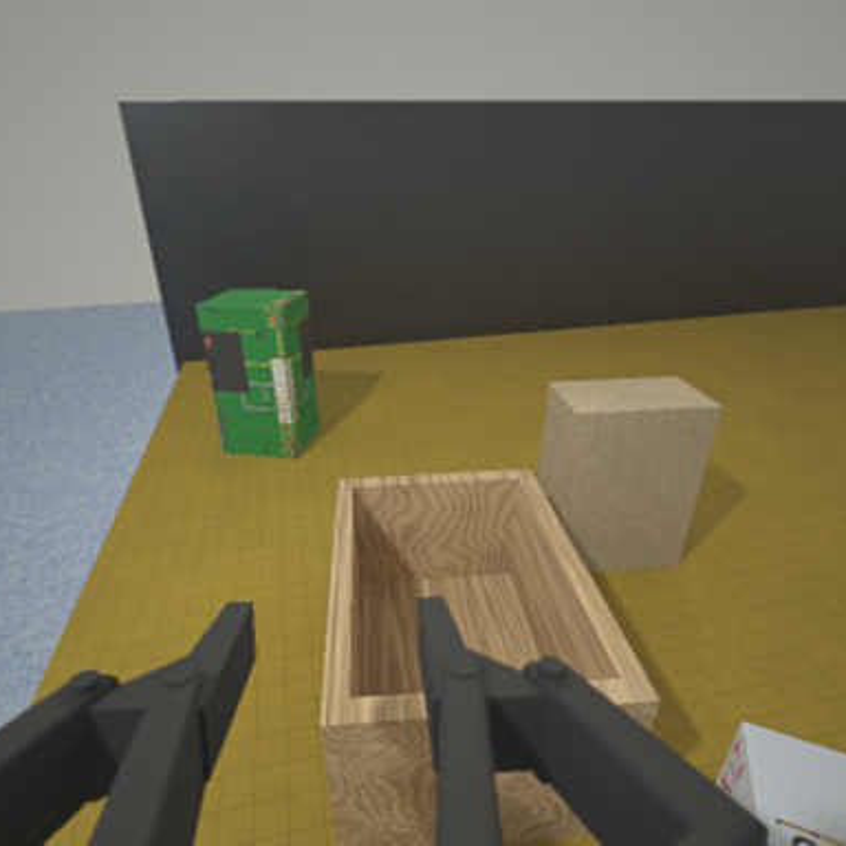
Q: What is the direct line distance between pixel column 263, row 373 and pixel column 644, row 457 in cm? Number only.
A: 28.9
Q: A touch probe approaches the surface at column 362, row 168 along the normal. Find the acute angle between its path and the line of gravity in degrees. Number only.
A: 90
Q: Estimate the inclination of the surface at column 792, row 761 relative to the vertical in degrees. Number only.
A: 90
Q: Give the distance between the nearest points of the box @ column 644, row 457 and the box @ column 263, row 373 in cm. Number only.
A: 20.8
